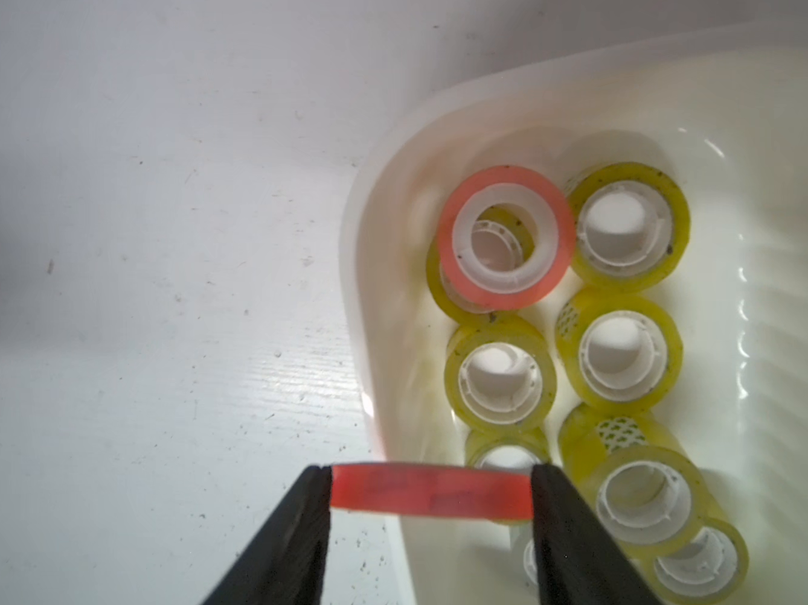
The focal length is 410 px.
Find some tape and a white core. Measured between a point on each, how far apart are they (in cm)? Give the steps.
Tape: pixel (500, 369), depth ≈ 18.8 cm
White core: pixel (621, 344), depth ≈ 17.7 cm
Difference across the image ≈ 5.2 cm
Depth difference = 18.8 - 17.7 = 1.1 cm
Total distance = √(difference across the image² + depth difference²) = √(5.2² + 1.1²) = 5.3 cm
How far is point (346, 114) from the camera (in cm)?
18.0
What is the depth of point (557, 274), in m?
0.161
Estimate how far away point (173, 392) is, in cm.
21.6
